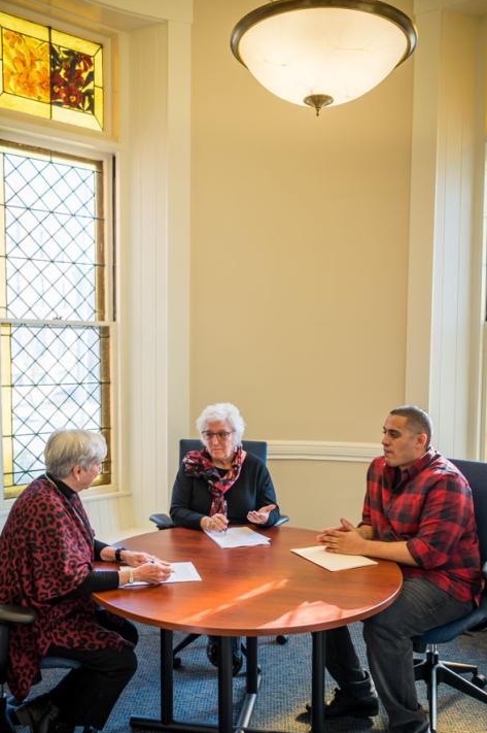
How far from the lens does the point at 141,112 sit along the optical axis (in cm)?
435

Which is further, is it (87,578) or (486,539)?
(486,539)

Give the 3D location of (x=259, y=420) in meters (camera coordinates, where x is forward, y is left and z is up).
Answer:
(4.48, -0.10, -0.34)

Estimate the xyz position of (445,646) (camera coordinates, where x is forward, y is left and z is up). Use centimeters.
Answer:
(351, -100, -139)

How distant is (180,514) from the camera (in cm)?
316

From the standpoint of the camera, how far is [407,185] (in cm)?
425

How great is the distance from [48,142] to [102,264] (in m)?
0.75

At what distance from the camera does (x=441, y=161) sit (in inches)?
163

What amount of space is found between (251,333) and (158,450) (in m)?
0.92

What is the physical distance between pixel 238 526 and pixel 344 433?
1.44 meters

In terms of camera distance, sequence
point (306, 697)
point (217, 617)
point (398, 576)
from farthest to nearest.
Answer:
point (306, 697)
point (398, 576)
point (217, 617)

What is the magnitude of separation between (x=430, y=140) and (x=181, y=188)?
145 centimetres

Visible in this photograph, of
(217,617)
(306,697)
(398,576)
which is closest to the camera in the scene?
(217,617)

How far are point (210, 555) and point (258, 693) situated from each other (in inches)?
29.8

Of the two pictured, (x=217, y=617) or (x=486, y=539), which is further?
(x=486, y=539)

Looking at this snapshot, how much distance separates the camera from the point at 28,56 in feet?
13.1

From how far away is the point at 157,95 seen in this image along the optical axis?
169 inches

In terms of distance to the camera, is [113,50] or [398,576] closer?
[398,576]

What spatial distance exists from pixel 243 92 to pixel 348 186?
0.85 metres

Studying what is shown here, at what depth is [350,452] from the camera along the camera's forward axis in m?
4.37

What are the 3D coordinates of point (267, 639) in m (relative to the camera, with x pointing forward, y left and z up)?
(3.57, -0.12, -1.38)

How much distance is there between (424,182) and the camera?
13.6ft

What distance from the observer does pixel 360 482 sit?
4.38 meters
